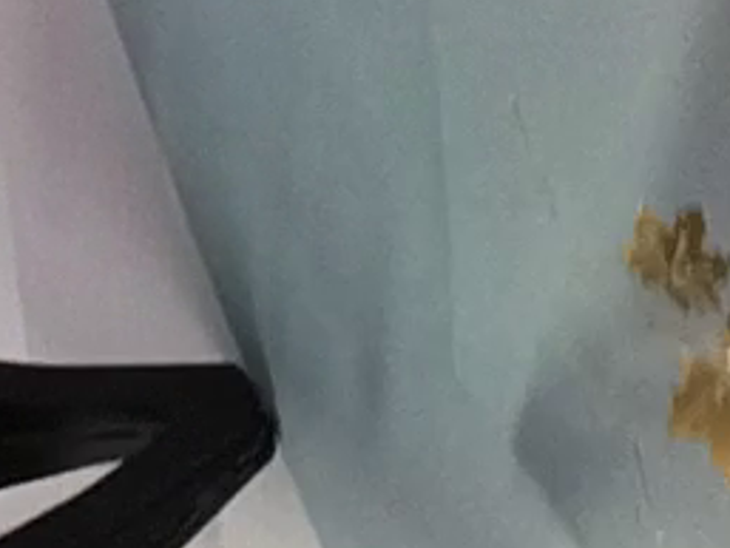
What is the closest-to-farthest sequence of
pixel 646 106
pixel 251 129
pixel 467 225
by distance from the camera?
pixel 646 106, pixel 467 225, pixel 251 129

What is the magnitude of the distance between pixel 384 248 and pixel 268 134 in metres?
0.025

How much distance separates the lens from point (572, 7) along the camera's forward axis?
9.8 cm

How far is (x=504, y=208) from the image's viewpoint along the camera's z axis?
11.4cm

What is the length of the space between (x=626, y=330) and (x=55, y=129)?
12.1cm

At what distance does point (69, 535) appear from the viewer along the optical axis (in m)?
0.136

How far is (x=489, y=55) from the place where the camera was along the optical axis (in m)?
0.107

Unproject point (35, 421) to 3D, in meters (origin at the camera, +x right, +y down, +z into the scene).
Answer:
(-0.055, 0.025, 0.155)

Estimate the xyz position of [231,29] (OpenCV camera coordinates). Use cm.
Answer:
(-1.9, -3.5, 13.6)

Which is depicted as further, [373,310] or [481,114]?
[373,310]

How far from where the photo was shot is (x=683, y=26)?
90 millimetres

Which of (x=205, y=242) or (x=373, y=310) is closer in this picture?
(x=373, y=310)

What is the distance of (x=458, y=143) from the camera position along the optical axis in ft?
0.376

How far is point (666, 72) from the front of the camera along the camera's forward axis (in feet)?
0.306

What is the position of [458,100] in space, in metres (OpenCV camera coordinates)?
(0.011, -0.020, 0.112)

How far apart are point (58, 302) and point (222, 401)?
6.7cm

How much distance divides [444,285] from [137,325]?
0.081 meters

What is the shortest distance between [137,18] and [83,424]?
67mm

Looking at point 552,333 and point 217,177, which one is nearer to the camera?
point 552,333

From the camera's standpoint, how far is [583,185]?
105 millimetres

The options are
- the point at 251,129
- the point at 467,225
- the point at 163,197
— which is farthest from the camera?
the point at 163,197

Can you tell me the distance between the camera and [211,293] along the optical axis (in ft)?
0.532
